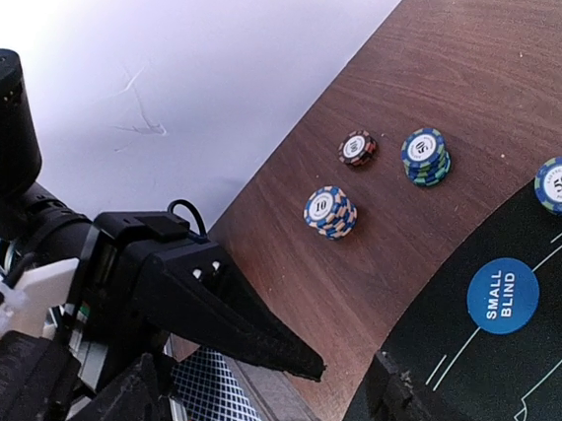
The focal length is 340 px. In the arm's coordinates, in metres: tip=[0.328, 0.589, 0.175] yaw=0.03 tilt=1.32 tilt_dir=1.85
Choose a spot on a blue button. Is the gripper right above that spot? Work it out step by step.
Blue button: pixel (503, 295)
Going straight down, the gripper lands at: (432, 401)
Offset right in the picture ≈ 0.066 m
Offset up in the picture ≈ 0.044 m
Picture right, in the arm's axes = (cos(yaw), sin(yaw)) = (cos(0.03), sin(0.03)) = (1.000, 0.030)
Picture up, in the arm's axes = (-sin(yaw), cos(yaw)) = (-0.030, 1.000)
Move = offset right × picture right + offset up × picture up = 0.066 × (1.000, 0.030) + 0.044 × (-0.030, 1.000) = (0.065, 0.046) m
New position = tip + move = (0.328, 0.589) + (0.065, 0.046) = (0.393, 0.635) m
Length of the move = √(0.065² + 0.046²) = 0.080 m
Lined up (within 0.02 m)? 0.080 ≥ 0.02, so no
